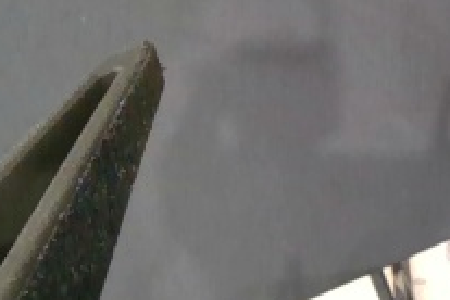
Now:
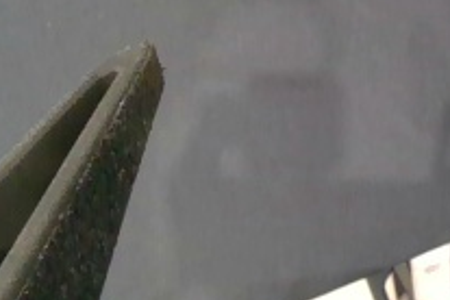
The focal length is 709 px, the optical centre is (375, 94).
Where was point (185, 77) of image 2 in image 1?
[179, 70]
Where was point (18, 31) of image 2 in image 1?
out of view
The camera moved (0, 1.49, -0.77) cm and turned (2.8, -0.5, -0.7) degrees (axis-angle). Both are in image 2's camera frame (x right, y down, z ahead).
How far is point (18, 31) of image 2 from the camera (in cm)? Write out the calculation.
Same point in image 1: out of view, so can't triangulate
Depth ≈ 29.9 cm
